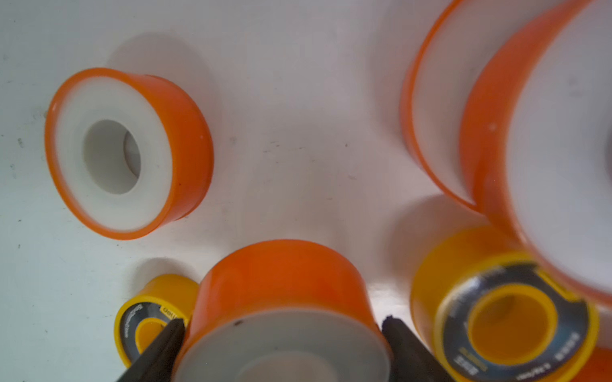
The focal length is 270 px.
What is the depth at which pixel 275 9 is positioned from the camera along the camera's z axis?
109mm

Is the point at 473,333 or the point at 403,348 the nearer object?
the point at 403,348

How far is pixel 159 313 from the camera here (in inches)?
5.29

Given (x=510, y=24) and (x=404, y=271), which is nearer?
(x=510, y=24)

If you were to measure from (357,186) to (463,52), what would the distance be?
58 millimetres

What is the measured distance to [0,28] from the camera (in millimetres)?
138

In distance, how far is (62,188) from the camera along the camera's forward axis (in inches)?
4.78

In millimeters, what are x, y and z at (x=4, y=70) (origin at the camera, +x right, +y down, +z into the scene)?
(-172, -65, 144)

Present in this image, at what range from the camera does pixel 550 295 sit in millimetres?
97

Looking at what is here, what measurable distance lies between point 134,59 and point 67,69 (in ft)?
0.141

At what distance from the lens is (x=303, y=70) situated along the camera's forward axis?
0.113 meters

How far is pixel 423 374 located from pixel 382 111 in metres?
0.083

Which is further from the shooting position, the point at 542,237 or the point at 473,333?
the point at 473,333

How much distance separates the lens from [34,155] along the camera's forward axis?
0.152 m

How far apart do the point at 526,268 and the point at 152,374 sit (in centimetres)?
12.0

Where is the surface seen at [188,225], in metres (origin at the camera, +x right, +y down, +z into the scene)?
(-0.062, 0.017, 0.141)

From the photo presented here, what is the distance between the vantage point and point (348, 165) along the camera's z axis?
0.386 feet
